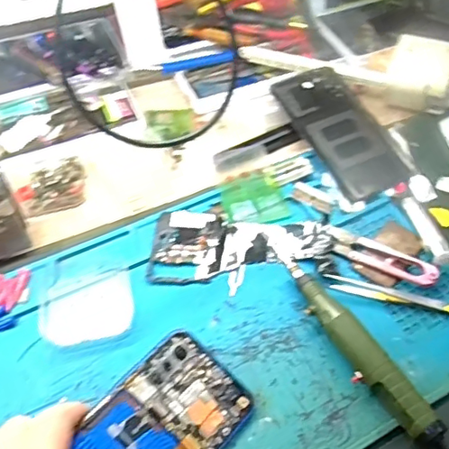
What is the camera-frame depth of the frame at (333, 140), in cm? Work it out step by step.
Opposite edges: (298, 73), (385, 190)
Real size across the view ≈ 13.9 cm
Size in pixels = √((385 − 298)² + (190 − 73)²) = 146 px
Focal length ≈ 560 px
Depth = focal length × real size / size in pixels = 560 × 13.9 / 146 = 53.3 cm
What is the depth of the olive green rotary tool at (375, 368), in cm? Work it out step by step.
Opposite edges: (287, 265), (443, 448)
Real size across the view ≈ 16.7 cm
Size in pixels = √((443 − 287)² + (448 − 265)²) = 240 px
Depth = focal length × real size / size in pixels = 560 × 16.7 / 240 = 39.0 cm
